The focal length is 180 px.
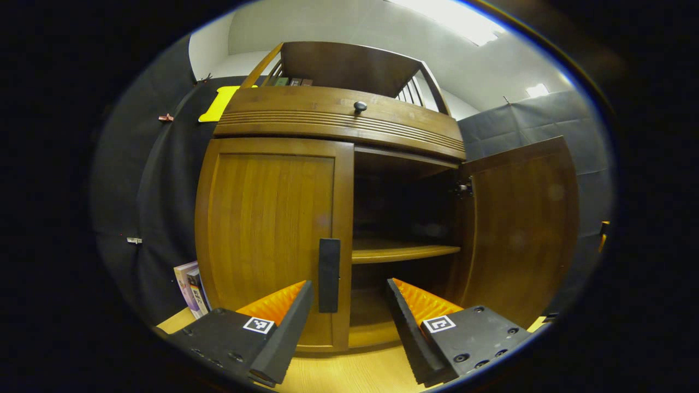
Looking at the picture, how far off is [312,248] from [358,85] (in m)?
0.846

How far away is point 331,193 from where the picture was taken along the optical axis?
271 millimetres

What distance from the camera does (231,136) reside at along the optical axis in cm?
25.3

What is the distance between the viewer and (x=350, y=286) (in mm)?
256

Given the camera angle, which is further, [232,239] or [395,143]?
[395,143]

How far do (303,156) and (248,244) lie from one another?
7.15 inches

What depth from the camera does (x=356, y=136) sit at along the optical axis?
294 millimetres

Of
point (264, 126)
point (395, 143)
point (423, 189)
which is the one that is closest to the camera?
point (264, 126)

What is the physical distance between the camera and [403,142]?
31.4cm

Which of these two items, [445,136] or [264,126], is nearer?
[264,126]

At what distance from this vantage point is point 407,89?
66.6cm

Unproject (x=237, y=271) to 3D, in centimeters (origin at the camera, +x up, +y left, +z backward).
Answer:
(-13.4, 17.9, -22.2)

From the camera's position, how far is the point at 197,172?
56.8 centimetres

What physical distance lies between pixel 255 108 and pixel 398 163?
33.3cm

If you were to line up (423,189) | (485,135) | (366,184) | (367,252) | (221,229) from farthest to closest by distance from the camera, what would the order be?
(485,135) → (366,184) → (423,189) → (367,252) → (221,229)

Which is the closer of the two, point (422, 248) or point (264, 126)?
point (264, 126)

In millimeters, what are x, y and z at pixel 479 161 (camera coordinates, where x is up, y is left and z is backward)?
(96, -296, -300)

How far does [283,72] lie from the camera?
1.763 feet

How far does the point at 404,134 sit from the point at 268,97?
0.970ft

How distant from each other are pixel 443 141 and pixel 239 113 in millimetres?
446

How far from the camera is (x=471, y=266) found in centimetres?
29.5

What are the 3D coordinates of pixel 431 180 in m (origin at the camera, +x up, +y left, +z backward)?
(0.061, -0.253, -0.474)

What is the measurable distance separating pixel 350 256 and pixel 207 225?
0.801 feet
